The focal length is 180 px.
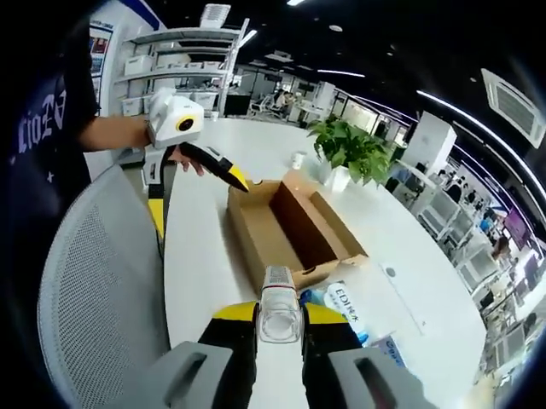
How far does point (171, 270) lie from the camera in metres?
0.312

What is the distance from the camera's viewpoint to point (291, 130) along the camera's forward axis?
152.1 cm

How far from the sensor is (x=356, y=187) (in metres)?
0.897

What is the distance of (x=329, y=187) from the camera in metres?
0.771

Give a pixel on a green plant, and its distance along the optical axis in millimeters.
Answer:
(351, 149), 619 millimeters

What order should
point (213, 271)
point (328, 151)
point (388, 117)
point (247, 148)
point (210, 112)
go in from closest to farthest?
point (213, 271)
point (328, 151)
point (247, 148)
point (210, 112)
point (388, 117)

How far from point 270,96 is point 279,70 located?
1.209 metres

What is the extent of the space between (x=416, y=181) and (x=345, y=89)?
391.7 cm

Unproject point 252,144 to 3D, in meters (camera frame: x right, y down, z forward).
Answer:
(-0.165, -0.438, 0.961)

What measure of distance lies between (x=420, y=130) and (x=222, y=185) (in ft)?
19.833

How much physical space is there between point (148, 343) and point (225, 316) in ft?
0.831

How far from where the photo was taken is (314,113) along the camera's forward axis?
519.5 cm

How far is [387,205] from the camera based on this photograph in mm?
857

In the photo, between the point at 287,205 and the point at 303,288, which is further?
the point at 287,205

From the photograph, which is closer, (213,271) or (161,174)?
(161,174)

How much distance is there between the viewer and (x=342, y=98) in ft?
16.140

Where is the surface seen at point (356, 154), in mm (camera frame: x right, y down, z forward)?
(293, -257, 625)

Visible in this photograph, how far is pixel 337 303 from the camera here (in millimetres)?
288
